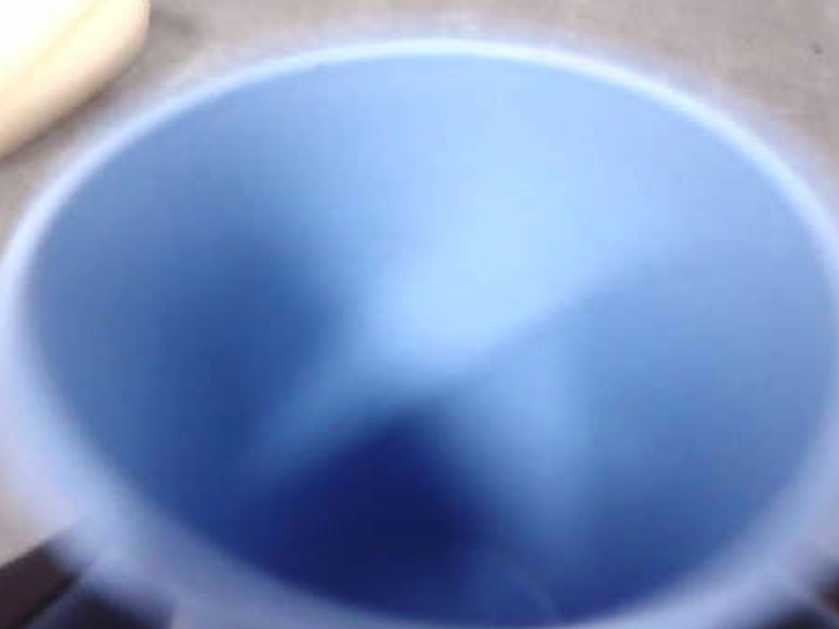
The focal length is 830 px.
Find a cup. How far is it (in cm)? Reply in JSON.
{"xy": [436, 347], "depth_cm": 12.9}
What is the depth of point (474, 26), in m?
0.288
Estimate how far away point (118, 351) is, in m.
0.094
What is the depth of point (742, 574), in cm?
6.4
